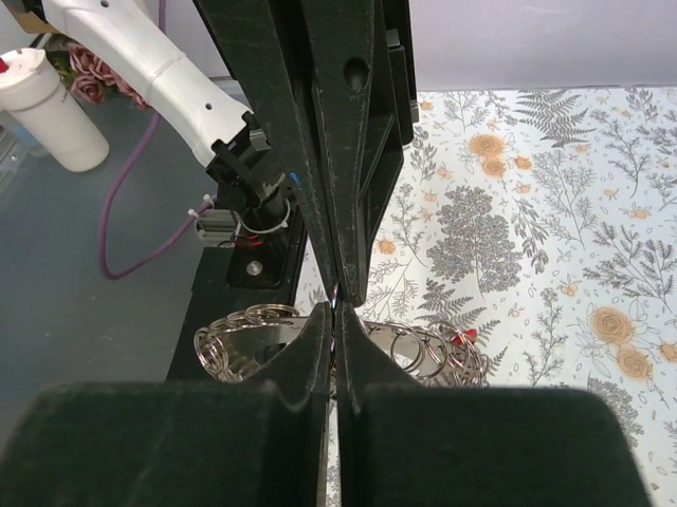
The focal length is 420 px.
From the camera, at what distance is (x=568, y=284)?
0.45 m

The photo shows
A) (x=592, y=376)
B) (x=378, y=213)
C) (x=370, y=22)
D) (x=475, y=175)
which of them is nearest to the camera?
(x=370, y=22)

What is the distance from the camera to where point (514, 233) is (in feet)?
1.61

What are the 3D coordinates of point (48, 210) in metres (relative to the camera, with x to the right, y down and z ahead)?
(-0.436, -0.071, 0.616)

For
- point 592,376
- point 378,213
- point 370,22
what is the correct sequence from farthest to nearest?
point 592,376 > point 378,213 > point 370,22

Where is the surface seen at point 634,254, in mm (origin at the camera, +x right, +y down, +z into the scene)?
(330, -5, 460)

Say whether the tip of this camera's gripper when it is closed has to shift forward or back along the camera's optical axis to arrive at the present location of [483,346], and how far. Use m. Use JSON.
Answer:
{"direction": "forward", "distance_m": 0.277}

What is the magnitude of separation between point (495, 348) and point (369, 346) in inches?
14.39

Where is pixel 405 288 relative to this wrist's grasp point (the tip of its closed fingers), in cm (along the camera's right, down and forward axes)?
(7.7, 1.6, 32.2)

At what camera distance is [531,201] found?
0.51 m

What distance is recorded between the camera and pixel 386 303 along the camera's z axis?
1.526 feet

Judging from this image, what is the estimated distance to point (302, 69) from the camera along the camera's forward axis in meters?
0.13

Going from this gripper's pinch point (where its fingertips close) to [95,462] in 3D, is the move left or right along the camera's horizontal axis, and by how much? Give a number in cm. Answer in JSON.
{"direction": "left", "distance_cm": 1.7}

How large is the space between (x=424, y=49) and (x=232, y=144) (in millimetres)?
403

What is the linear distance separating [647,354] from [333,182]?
1.378ft

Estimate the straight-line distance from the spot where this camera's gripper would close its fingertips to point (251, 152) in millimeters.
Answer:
312

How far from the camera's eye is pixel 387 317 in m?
0.46

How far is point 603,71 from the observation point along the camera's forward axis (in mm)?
643

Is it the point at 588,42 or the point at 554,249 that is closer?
the point at 554,249

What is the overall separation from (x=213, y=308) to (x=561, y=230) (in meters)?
0.42

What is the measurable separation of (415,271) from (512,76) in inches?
16.21

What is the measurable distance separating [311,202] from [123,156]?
63.0cm

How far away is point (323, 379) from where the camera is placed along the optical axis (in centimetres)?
8.2

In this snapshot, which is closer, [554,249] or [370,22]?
[370,22]

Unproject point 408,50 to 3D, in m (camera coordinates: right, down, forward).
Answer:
(0.027, -0.080, 0.159)

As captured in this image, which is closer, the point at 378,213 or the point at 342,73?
the point at 342,73

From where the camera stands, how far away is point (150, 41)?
380 mm
